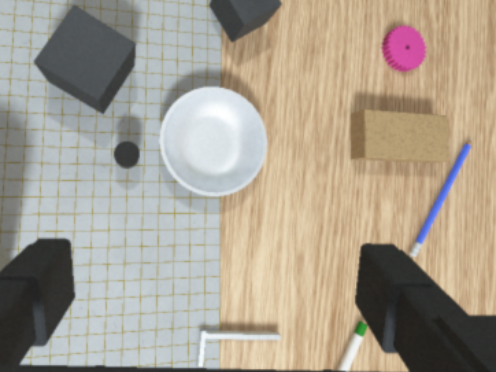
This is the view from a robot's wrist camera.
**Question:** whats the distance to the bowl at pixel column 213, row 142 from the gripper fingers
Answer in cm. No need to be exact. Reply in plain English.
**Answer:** roughly 23 cm

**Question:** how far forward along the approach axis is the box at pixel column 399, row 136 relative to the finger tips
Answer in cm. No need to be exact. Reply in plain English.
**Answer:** Roughly 26 cm.

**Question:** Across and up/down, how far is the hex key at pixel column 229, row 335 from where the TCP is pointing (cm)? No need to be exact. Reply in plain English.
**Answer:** Move 1 cm to the right and 17 cm down to align with the hex key at pixel column 229, row 335.

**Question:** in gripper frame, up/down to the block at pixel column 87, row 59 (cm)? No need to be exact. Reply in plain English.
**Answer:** Nudge it 6 cm up.

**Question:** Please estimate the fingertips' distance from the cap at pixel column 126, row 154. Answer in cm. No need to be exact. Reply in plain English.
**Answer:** That's about 20 cm.

